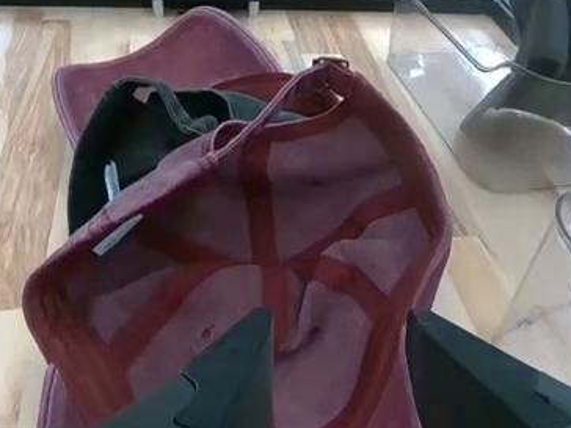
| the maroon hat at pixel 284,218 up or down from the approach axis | down |
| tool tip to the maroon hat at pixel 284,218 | 18.5 cm |
